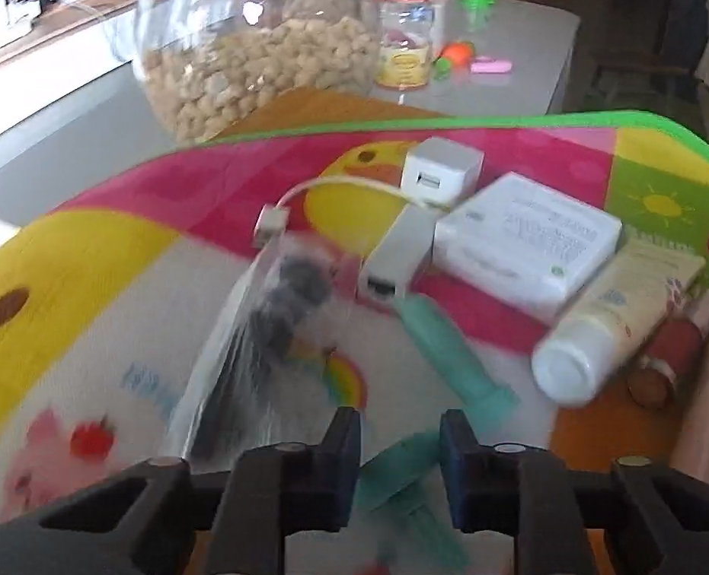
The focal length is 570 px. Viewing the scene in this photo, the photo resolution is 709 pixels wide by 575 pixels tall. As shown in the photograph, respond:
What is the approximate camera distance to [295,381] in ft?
0.701

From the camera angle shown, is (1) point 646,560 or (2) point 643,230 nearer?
(1) point 646,560

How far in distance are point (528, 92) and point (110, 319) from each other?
2.290ft

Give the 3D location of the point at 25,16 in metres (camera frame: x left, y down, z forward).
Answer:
(1.273, -1.022, 1.716)

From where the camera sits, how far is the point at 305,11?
20.43 inches

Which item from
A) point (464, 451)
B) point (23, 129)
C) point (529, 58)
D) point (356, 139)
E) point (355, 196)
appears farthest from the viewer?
point (23, 129)

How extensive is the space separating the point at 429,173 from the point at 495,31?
0.856 meters

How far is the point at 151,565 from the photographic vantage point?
0.215ft

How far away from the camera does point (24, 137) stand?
5.281 ft

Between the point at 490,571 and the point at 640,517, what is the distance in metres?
0.105

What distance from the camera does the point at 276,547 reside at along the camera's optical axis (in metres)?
0.066

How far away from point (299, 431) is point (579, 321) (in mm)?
111

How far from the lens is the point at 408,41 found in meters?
0.706

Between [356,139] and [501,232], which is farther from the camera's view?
[356,139]

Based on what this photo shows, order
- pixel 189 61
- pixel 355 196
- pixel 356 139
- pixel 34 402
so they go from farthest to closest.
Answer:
pixel 189 61 → pixel 356 139 → pixel 355 196 → pixel 34 402

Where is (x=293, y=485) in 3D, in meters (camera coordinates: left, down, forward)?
(0.010, 0.033, 0.090)

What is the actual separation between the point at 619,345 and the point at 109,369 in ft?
0.659

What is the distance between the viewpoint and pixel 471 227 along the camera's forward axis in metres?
0.250

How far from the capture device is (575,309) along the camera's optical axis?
211mm

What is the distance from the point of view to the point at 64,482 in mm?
177

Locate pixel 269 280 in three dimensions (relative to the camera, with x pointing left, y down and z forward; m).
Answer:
(0.033, -0.003, 0.216)

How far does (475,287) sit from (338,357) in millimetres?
74

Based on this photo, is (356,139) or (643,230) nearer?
(643,230)
